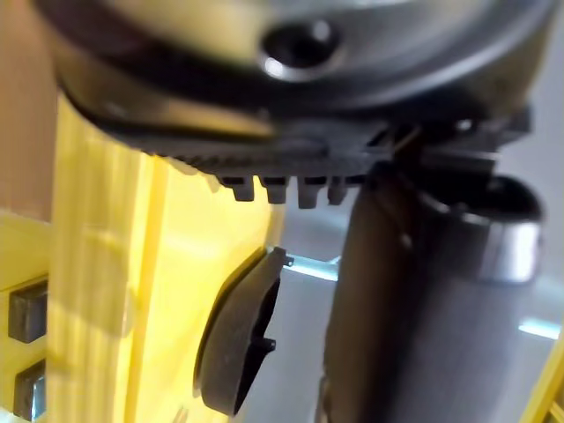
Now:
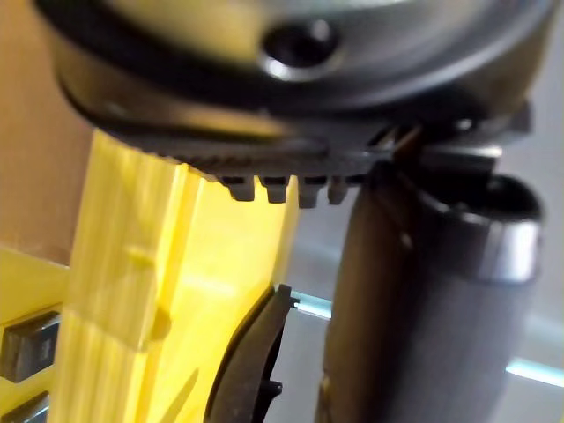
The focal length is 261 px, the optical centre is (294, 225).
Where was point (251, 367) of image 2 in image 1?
[243, 316]
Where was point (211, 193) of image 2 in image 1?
hidden
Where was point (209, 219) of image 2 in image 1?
hidden
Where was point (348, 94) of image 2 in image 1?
on the gripper
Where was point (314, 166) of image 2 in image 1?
on the gripper
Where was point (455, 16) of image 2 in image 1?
on the gripper
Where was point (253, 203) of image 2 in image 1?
hidden
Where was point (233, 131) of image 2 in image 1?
on the gripper
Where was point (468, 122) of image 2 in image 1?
on the gripper
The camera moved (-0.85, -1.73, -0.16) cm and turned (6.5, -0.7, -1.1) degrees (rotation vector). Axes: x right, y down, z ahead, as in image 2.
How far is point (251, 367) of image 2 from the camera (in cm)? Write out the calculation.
In image 1: (243, 316)
Lens distortion: small
With the camera's turn undone = (243, 316) rotated by (-6.5, 0.7, 1.1) degrees = (242, 349)
Disparity in y = 349 - 367 = -18 px
Pixels from centre = 349 - 225 = 124 px
Depth = (focal length * move down - pixels from centre * move ahead) / disparity = (261 * (-1.73) - 124 * (-0.16)) / (-18) = (-451.53 - (-19.84)) / (-18) = -431.69 / (-18) = 24.0 cm
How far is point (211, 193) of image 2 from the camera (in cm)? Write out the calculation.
In image 1: hidden, so can't triangulate
Depth: about 13.1 cm
